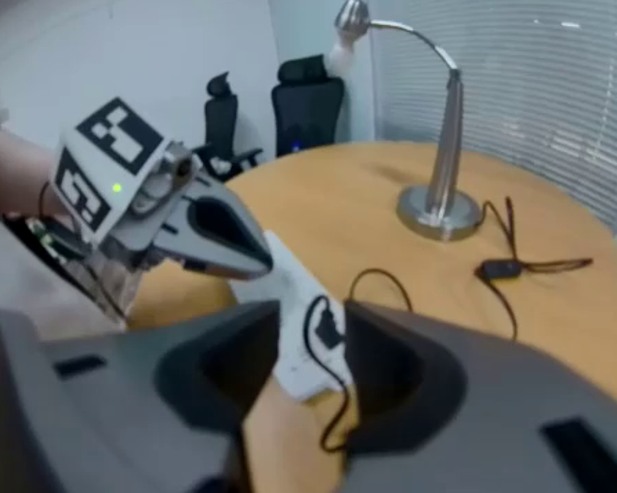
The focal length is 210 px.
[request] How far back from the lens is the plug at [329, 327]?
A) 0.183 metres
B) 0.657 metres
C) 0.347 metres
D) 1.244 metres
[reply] A
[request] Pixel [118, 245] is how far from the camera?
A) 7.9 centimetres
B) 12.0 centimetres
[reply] B
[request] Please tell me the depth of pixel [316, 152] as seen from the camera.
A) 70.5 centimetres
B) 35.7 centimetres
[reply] A
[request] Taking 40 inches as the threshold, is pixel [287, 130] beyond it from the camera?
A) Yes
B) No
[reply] A
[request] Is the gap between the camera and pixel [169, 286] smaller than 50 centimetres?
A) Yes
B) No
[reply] A
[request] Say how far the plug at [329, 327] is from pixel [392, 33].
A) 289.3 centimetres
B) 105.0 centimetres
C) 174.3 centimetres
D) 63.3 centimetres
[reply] B
